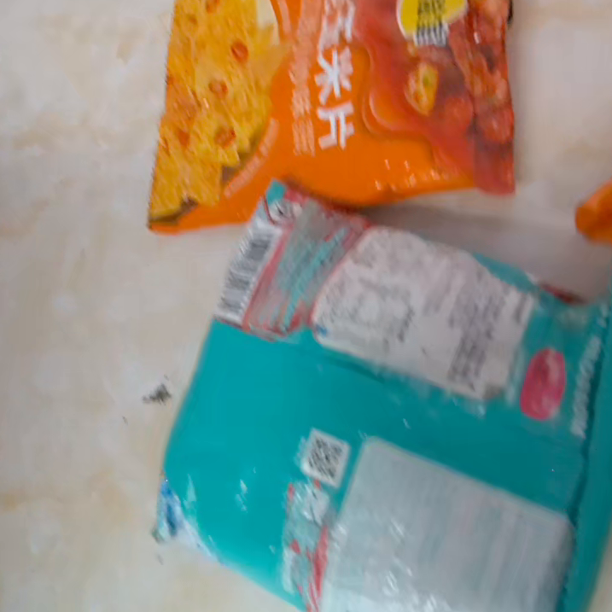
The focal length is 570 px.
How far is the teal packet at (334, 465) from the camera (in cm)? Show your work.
True size: about 13.1 cm
Opposite edges: (176, 422), (605, 540)
Size in pixels = sqrt((605 - 176)^2 + (540 - 422)^2) = 445 px
Distance from the camera = focal length * true size / size in pixels = 570 * 13.1 / 445 = 16.8 cm
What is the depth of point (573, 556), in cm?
14.1
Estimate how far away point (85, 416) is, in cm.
24.9
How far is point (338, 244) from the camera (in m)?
0.187
